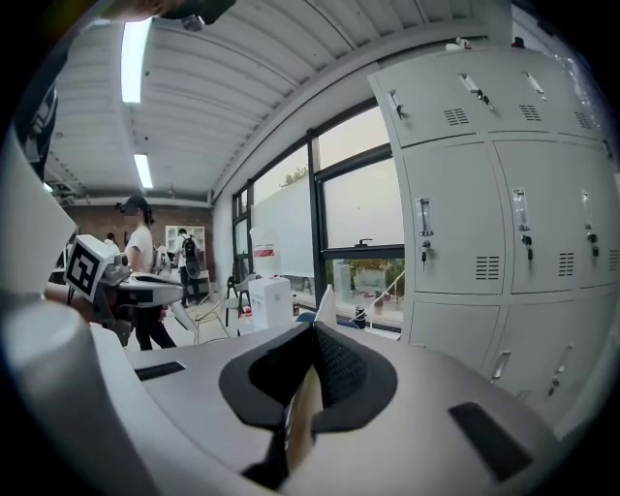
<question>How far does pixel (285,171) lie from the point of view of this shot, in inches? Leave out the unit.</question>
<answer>80.9</answer>
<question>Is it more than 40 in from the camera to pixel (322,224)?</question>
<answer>Yep.</answer>
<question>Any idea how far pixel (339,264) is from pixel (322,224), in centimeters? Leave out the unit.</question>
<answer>47.3</answer>
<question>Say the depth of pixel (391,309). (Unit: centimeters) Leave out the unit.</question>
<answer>120.7</answer>
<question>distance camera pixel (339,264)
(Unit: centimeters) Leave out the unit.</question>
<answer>152.6</answer>
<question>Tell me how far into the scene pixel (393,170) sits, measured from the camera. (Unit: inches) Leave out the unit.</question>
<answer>41.3</answer>
